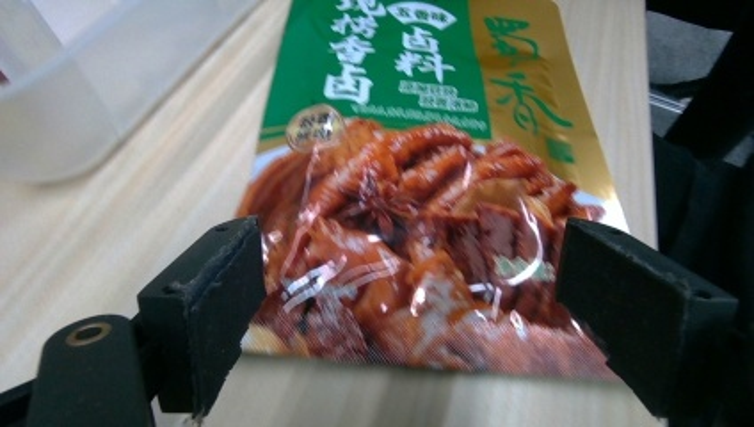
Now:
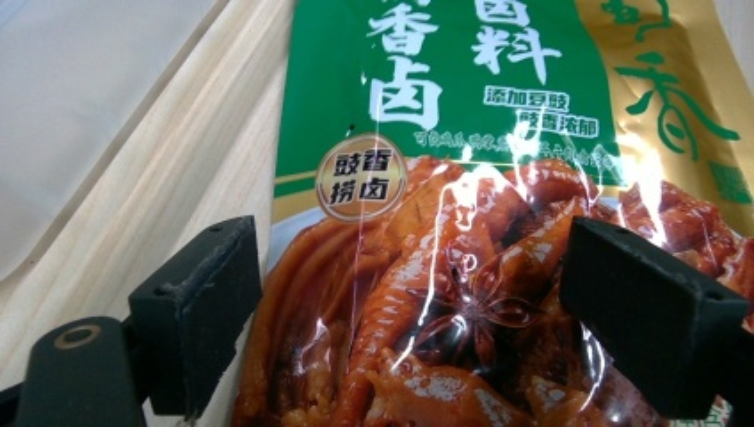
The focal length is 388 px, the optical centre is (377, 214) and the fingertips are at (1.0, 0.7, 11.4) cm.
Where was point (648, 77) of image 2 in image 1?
[511, 86]
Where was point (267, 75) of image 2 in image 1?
[261, 71]
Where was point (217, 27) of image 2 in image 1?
[230, 42]
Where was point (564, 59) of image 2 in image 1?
[456, 72]
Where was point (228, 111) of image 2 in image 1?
[233, 90]
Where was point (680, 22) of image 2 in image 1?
[544, 57]
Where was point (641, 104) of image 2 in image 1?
[504, 99]
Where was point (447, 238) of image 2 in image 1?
[366, 162]
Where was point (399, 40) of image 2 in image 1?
[347, 54]
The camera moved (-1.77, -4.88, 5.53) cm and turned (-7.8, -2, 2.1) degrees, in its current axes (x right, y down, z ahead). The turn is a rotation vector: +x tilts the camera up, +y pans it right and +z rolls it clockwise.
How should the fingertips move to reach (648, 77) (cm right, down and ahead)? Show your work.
In image 1: (511, 86)
Lens distortion: small
With the camera's turn undone = (511, 86) rotated by (7.8, 2, -2.1) degrees = (529, 17)
Disparity in x = 529 - 648 = -119 px
Pixels from centre = 529 - 377 = 152 px
Depth = (focal length · move right - pixels from centre · move ahead) / disparity = (388 · (-1.77) - 152 · 5.53) / (-119) = (-686.76 - 840.56) / (-119) = -1527.32 / (-119) = 12.8 cm
Right of the camera = (x - centre x) · depth / focal length = (648 - 377) · 12.8 / 388 = 8.9 cm
Down from the camera = (y - centre y) · depth / focal length = (77 - 214) · 12.8 / 388 = -4.5 cm
Offset = (right, down, depth) - fingertips = (8.9, -4.5, 12.8) - (1.0, 0.7, 11.4) = (7.9, -5.2, 1.4) cm
Would closing now pinch that exact spot? no
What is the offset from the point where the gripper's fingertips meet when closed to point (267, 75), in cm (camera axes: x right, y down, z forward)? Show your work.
In image 1: (261, 71)
Lens distortion: small
With the camera's turn undone = (261, 71) rotated by (7.8, 2, -2.1) degrees = (263, 14)
Disparity in y = 14 - 75 = -61 px
Pixels from centre = 14 - 214 = -200 px
Depth = (focal length · move down - pixels from centre · move ahead) / disparity = (388 · (-4.88) - (-200) · 5.53) / (-61) = (-1893.44 - (-1106)) / (-61) = -787.44 / (-61) = 12.9 cm
Right of the camera = (x - centre x) · depth / focal length = (267 - 377) · 12.9 / 388 = -3.7 cm
Down from the camera = (y - centre y) · depth / focal length = (75 - 214) · 12.9 / 388 = -4.6 cm
Offset = (right, down, depth) - fingertips = (-3.7, -4.6, 12.9) - (1.0, 0.7, 11.4) = (-4.7, -5.3, 1.5) cm
Would closing now pinch that exact spot? no
